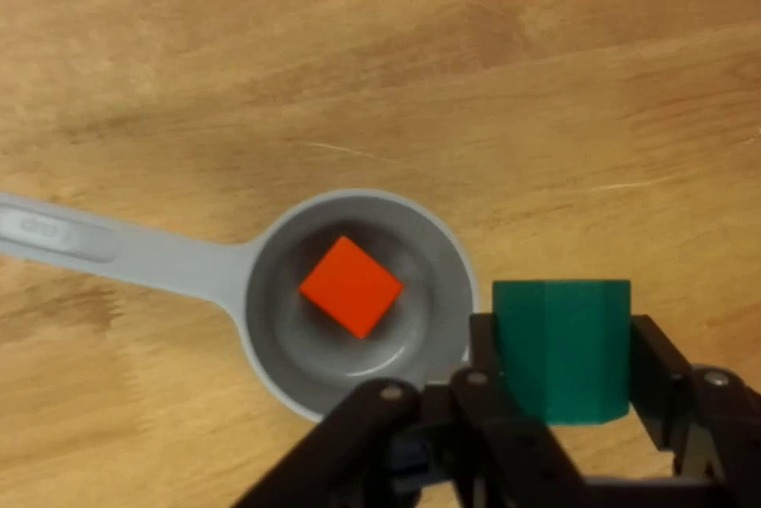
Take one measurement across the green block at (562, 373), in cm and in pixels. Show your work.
True span ≈ 3.9 cm
Endpoints: (562, 281), (562, 425)
Span in pixels = 425 − 281 = 144 px
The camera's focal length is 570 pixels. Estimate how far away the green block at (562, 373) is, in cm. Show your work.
Depth = focal length × true span ÷ span in pixels = 570 × 3.9 ÷ 144 = 15.4 cm
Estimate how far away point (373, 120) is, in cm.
26.9
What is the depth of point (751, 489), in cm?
8.5
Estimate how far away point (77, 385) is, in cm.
23.3
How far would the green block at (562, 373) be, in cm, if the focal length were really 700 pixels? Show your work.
Depth = focal length × true span ÷ span in pixels = 700 × 3.9 ÷ 144 = 19.0 cm
